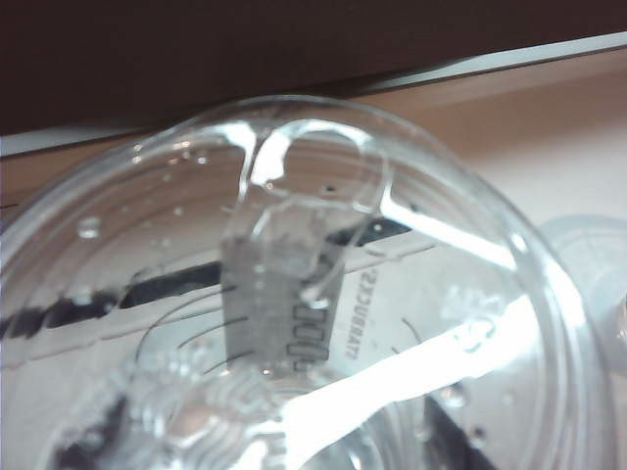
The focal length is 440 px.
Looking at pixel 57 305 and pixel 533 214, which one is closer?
pixel 57 305

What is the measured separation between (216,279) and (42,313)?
0.256ft

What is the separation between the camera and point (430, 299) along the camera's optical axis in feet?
0.701

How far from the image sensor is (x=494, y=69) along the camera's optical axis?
0.377 metres

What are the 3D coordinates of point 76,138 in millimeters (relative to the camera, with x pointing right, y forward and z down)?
(-160, 292, -64)

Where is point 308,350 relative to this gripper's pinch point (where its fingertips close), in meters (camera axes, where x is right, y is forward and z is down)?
(0.003, 0.101, 0.012)

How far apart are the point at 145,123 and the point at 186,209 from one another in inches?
3.42

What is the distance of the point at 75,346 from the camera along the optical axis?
0.195 meters

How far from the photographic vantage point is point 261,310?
0.207 metres

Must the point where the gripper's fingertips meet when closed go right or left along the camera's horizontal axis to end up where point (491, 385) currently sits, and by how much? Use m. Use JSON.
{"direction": "right", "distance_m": 0.080}

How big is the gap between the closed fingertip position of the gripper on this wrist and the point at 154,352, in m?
0.117

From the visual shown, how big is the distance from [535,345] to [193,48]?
0.798 ft

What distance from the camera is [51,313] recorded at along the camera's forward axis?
20.4 centimetres

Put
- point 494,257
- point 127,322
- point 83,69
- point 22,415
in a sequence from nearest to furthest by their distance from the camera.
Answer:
point 22,415, point 127,322, point 494,257, point 83,69

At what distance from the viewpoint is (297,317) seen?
0.673ft

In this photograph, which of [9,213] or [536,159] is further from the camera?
[536,159]

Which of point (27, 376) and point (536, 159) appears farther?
point (536, 159)

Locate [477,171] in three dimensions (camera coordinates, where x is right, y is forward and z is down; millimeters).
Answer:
(99, 282, -41)

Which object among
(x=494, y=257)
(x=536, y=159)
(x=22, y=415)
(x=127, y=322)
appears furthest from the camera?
(x=536, y=159)

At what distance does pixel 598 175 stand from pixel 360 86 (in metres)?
0.174

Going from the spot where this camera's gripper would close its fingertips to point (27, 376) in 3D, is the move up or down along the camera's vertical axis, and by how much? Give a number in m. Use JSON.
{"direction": "down", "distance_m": 0.020}

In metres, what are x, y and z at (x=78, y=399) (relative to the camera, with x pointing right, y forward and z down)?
(-0.097, 0.179, 0.065)

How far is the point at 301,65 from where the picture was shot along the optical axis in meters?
0.299

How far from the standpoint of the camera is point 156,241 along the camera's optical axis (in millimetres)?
235

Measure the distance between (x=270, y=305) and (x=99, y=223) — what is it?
107 mm

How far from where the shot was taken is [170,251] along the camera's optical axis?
0.231 meters

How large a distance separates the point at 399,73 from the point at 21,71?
0.247 metres
